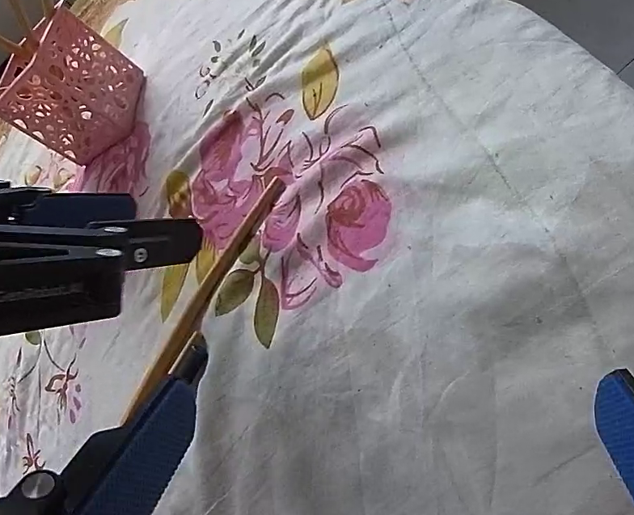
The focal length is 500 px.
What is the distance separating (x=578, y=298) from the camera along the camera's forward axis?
0.470 feet

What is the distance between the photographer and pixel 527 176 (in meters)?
0.17

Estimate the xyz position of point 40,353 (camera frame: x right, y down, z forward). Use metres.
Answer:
(-0.210, 0.072, 0.328)

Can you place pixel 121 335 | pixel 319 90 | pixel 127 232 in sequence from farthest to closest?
pixel 121 335 > pixel 319 90 > pixel 127 232

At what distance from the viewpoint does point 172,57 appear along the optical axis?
1.188ft

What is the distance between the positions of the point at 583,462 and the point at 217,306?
17.1 cm

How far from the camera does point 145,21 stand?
1.397ft

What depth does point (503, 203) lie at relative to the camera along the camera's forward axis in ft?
0.56

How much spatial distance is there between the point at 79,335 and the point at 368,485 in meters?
0.23

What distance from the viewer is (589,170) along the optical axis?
0.15m

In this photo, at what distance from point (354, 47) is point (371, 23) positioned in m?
0.02

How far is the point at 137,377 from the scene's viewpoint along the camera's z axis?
254 mm

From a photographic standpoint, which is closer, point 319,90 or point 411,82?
point 411,82

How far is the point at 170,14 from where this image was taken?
0.40 meters

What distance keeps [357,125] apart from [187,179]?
114 millimetres

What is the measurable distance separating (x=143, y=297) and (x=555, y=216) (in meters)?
0.22

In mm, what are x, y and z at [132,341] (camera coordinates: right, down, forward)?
(-105, 47, 266)

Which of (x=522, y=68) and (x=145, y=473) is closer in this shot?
(x=145, y=473)

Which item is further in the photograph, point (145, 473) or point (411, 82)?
point (411, 82)

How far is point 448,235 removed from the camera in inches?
7.05

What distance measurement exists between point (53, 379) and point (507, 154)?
1.031ft

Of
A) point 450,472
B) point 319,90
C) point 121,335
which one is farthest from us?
point 121,335

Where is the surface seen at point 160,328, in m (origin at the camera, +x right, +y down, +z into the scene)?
(-0.084, 0.038, 0.255)
